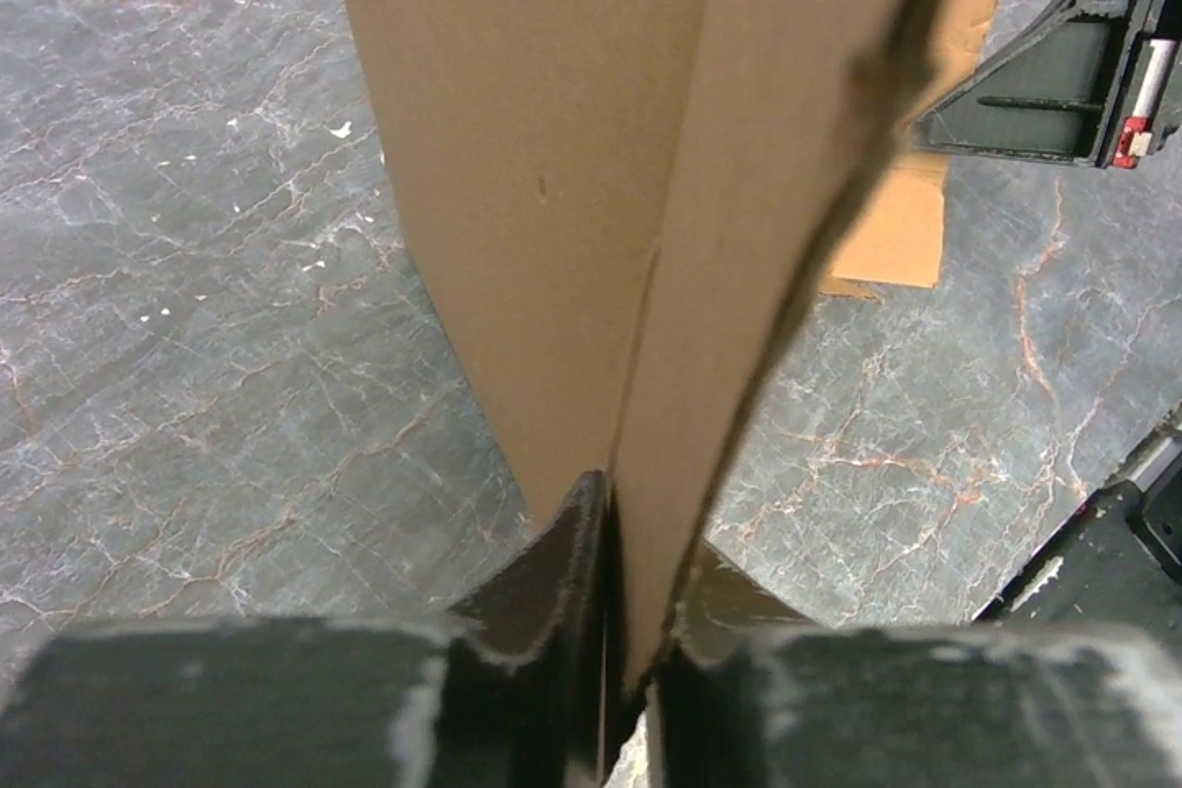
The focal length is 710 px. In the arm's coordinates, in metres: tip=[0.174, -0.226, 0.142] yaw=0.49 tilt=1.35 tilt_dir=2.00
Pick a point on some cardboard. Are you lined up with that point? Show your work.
Cardboard: pixel (893, 245)
Spot straight below the gripper: (527, 601)
Offset right in the picture ≈ 0.161 m
Offset up in the picture ≈ 0.167 m
Picture right, in the arm's axes = (cos(yaw), sin(yaw)) = (cos(0.49), sin(0.49)) = (0.882, 0.471)
Picture up, in the arm's axes = (-sin(yaw), cos(yaw)) = (-0.471, 0.882)
Move = offset right · picture right + offset up · picture up = 0.161 · (0.882, 0.471) + 0.167 · (-0.471, 0.882) = (0.063, 0.223) m
New position = tip + move = (0.174, -0.226) + (0.063, 0.223) = (0.237, -0.003) m
Distance to move = √(0.063² + 0.223²) = 0.232 m
Lined up (within 0.02 m)? 0.232 ≥ 0.02, so no
